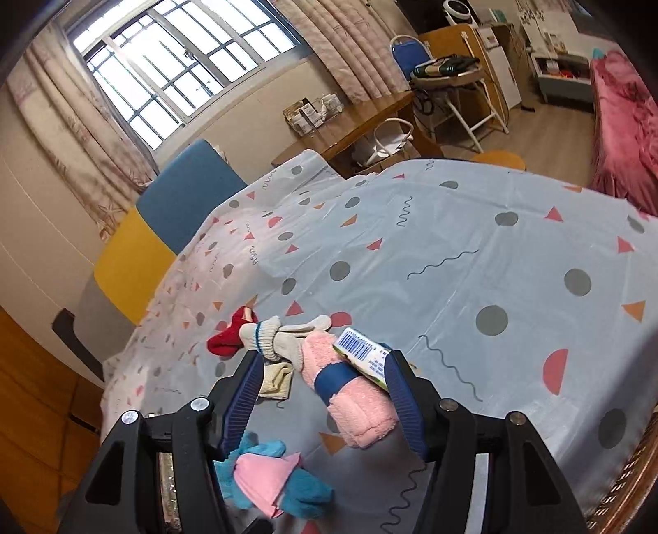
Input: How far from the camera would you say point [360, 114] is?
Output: 0.811 metres
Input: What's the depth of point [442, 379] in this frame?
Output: 0.186 metres
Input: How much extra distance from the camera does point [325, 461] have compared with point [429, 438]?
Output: 0.131 metres
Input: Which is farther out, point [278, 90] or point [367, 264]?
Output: point [278, 90]
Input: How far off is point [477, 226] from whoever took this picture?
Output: 0.253 metres
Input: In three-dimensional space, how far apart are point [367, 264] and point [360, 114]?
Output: 0.810 metres
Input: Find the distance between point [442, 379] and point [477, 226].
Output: 0.183 metres
